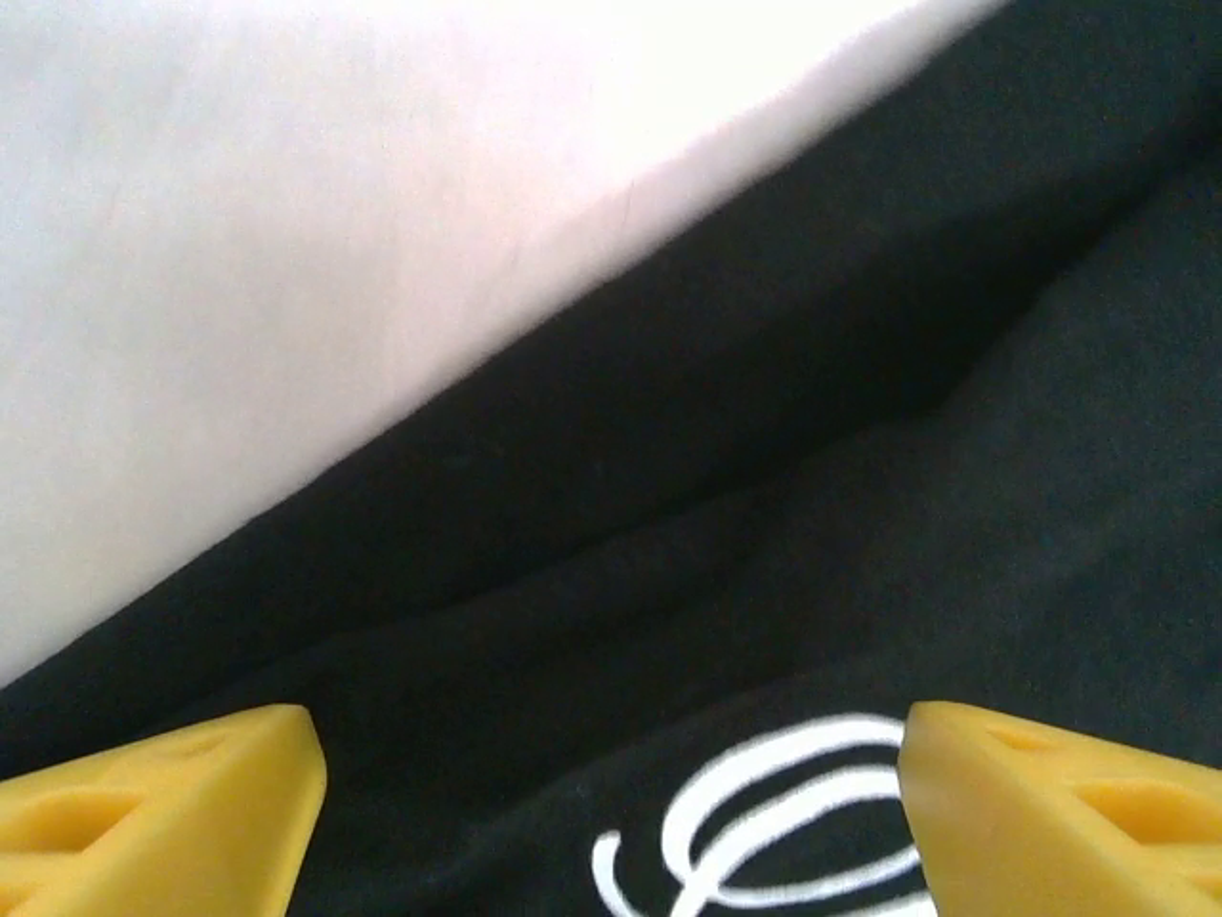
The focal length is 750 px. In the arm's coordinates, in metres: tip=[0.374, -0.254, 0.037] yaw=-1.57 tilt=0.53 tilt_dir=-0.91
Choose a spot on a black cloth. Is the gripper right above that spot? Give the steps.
Black cloth: at (871, 453)
Where the gripper would land: (557, 691)
Gap right in the image ≈ 0.050 m
Gap up in the image ≈ 0.032 m
Image right, in the arm's axes = (cos(yaw), sin(yaw)) = (cos(-1.57), sin(-1.57)) = (0.001, -1.000)
Image up, in the arm's axes = (-sin(yaw), cos(yaw)) = (1.000, 0.001)
Move = gap right · image right + gap up · image up = 0.050 · (0.001, -1.000) + 0.032 · (1.000, 0.001) = (0.032, -0.050) m
Target = tip + move = (0.374, -0.254) + (0.032, -0.050) = (0.406, -0.304) m
Distance to move = √(0.032² + (-0.050)²) = 0.059 m
Lined up (within 0.02 m)? 0.059 ≥ 0.02, so no
